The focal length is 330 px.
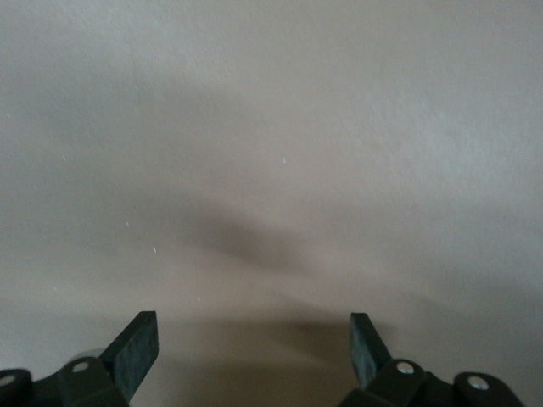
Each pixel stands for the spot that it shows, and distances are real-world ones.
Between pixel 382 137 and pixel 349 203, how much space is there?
0.149 feet

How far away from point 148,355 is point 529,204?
238 millimetres

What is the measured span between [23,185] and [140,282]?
102 millimetres

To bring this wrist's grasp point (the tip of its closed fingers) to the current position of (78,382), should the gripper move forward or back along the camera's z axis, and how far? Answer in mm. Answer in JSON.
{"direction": "back", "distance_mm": 66}

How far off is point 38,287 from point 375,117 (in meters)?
0.263

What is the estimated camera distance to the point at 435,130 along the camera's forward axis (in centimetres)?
20.1

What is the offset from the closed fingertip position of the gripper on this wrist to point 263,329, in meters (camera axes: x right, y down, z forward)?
(0.002, 0.027, 0.075)

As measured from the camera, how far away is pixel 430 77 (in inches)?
7.62

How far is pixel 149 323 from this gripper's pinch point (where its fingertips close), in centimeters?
5.0

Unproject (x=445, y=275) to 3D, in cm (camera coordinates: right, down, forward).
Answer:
(11.8, 4.7, 22.4)

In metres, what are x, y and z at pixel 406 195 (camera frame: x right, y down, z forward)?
(0.086, -0.008, 0.211)

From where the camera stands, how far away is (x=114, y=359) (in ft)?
0.377

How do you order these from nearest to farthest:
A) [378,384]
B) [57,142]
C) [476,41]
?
[378,384], [476,41], [57,142]

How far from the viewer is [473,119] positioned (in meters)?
0.198

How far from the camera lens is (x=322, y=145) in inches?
8.11

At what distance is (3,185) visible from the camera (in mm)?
221

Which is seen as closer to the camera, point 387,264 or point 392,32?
point 392,32

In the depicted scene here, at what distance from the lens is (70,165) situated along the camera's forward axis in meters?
0.216

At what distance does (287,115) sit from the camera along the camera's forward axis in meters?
0.202

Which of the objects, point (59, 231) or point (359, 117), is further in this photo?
point (59, 231)

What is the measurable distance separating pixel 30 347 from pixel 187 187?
0.596 ft

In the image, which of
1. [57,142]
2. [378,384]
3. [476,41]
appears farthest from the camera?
[57,142]

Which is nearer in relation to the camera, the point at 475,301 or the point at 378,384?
the point at 378,384

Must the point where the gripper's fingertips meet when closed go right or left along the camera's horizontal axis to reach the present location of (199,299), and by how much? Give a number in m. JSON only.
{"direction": "left", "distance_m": 0.043}

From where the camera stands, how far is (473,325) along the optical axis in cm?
23.2

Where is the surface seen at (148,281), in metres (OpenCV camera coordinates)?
(-0.089, 0.053, 0.234)

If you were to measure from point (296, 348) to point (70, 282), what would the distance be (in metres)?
0.171
